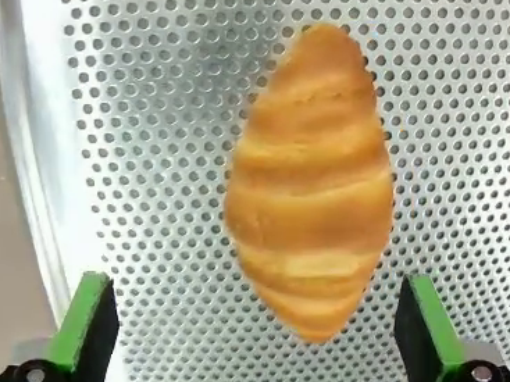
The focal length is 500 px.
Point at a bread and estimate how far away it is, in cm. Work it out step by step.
Pixel: (309, 197)
Edges: (232, 168), (392, 196)
Span in the image = √((392 - 232)² + (196 - 168)²) = 162 px
Physical span ≈ 6.4 cm
Depth = focal length · physical span / span in the image = 500 · 6.4 / 162 = 19.8 cm
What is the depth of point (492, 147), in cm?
23.0
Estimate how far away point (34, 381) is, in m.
0.09
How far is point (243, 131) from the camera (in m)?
0.20
